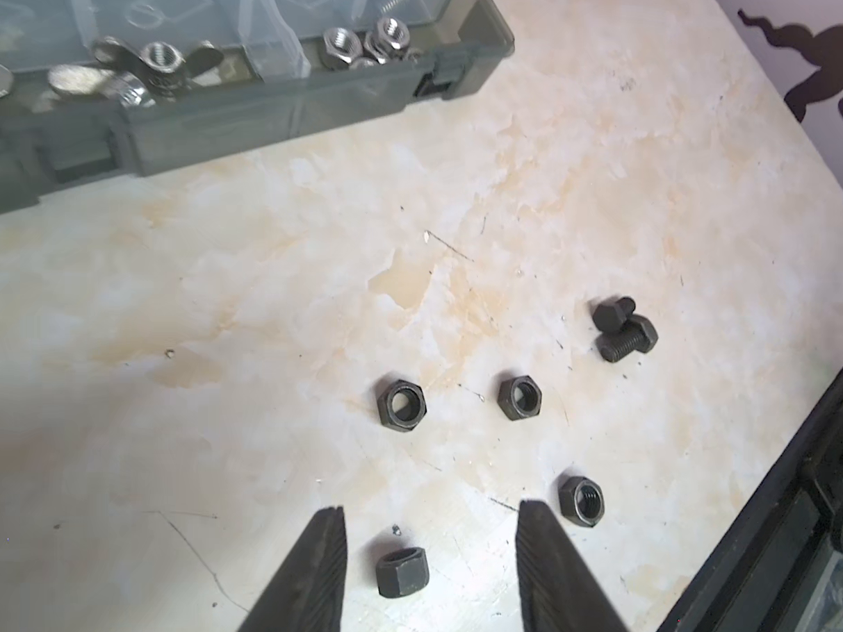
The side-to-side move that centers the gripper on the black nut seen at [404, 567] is 0.3 in left.
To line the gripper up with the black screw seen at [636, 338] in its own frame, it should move 5.3 in right and 3.1 in down.
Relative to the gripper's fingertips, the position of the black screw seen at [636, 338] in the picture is higher.
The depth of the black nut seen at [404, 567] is 7.5 in.
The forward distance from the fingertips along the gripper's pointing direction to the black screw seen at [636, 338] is 7.1 in.
